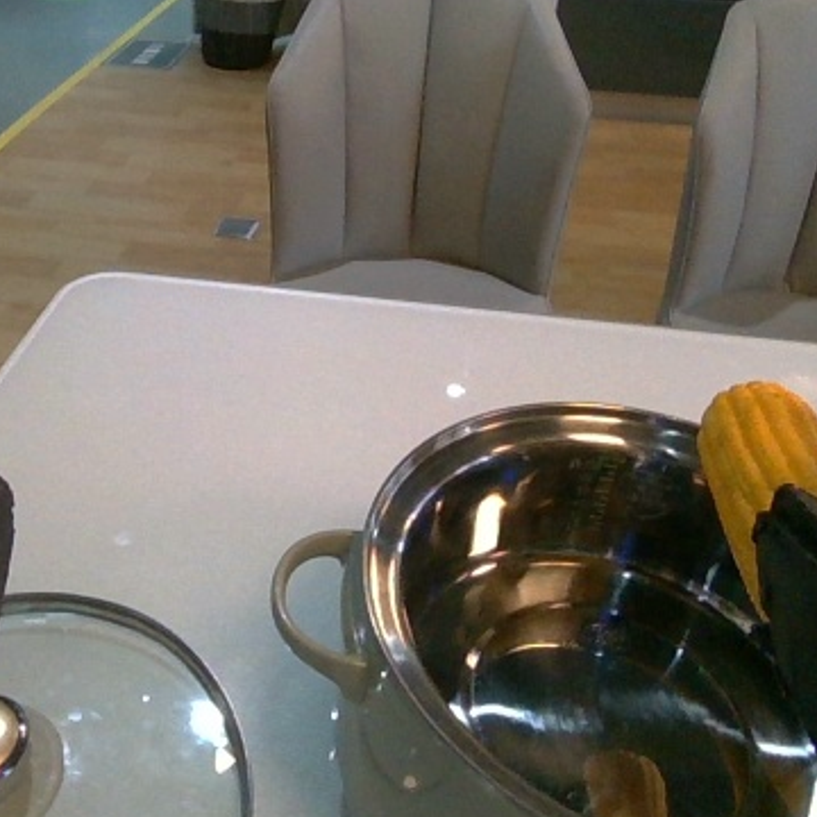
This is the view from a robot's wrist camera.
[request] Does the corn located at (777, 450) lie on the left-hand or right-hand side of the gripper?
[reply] Right.
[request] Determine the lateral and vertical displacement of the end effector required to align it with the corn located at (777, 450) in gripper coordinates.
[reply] Right 16 centimeters and down 13 centimeters.
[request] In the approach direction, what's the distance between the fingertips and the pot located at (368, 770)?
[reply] Roughly 15 centimeters.
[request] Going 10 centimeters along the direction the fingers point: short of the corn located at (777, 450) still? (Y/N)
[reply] Y.
